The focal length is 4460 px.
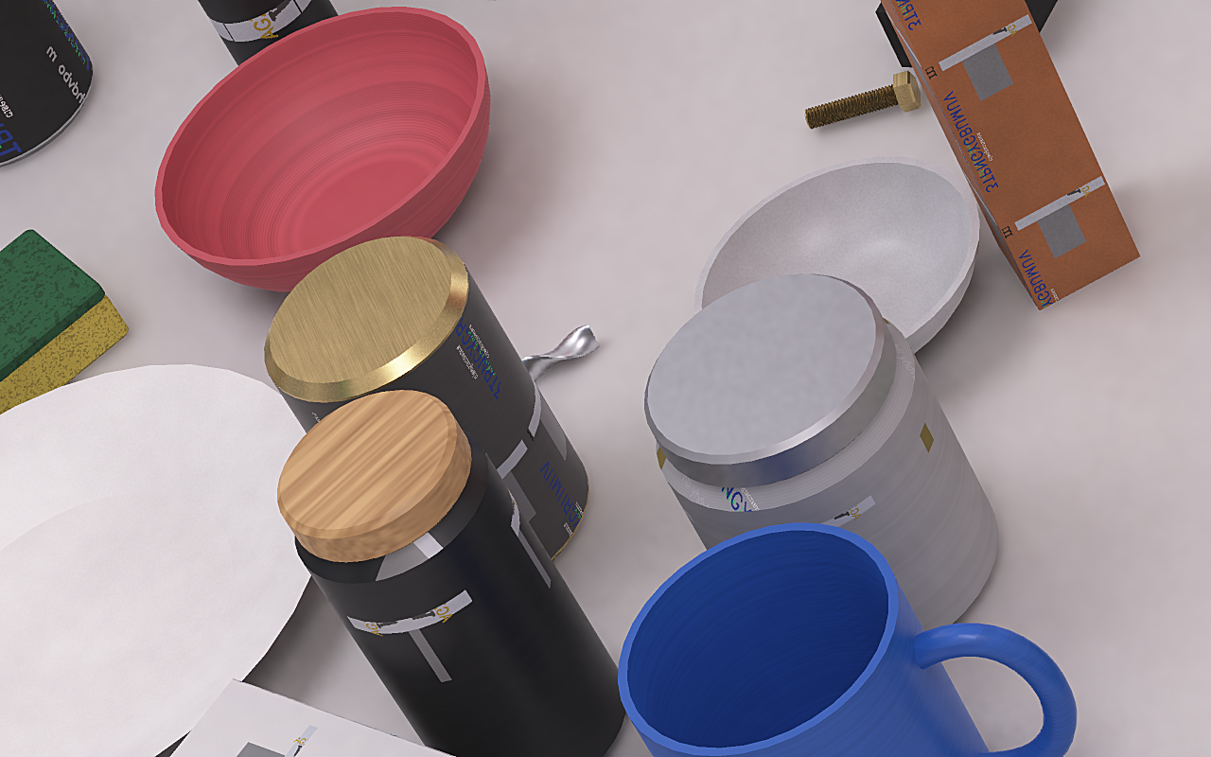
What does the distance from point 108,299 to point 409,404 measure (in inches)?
13.14

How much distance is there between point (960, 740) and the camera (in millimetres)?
1319

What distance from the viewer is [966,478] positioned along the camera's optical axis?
1404mm

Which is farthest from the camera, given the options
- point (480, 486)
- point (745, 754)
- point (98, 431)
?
point (98, 431)

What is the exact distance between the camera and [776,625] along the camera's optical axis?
1357mm

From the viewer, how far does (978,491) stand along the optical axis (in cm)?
141.6

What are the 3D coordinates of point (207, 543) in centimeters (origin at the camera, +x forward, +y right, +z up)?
(158.4, -14.1, -5.9)

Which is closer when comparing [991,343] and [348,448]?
[348,448]

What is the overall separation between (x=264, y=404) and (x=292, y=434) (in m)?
0.024

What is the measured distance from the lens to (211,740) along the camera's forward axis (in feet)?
4.660

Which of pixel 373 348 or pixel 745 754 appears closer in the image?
pixel 745 754

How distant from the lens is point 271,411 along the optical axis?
1594 millimetres

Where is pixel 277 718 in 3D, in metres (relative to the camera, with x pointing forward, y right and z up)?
(1.415, -0.104, -0.108)

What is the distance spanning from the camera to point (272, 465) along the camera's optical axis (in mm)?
1581

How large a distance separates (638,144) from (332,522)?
1.112ft

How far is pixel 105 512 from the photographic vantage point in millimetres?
1619

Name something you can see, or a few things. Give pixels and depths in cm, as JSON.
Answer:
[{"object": "bolt", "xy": [868, 102], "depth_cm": 160.0}]

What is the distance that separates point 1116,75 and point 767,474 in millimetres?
286
